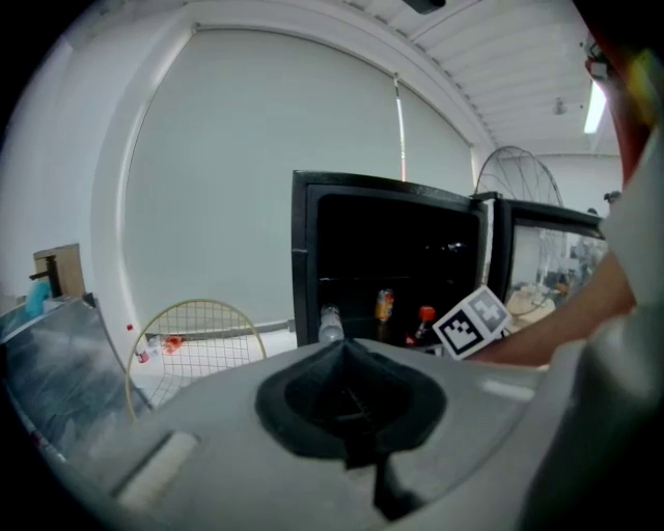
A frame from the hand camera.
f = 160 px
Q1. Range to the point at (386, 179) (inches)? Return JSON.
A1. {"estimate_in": 8.4}

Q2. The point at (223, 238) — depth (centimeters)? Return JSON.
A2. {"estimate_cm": 65.3}

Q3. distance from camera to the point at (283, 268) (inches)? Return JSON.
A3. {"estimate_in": 31.7}

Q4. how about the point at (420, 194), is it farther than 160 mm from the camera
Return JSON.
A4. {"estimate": true}

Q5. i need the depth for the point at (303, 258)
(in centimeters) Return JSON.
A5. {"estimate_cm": 21.8}

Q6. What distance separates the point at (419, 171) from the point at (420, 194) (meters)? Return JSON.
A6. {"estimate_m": 1.301}

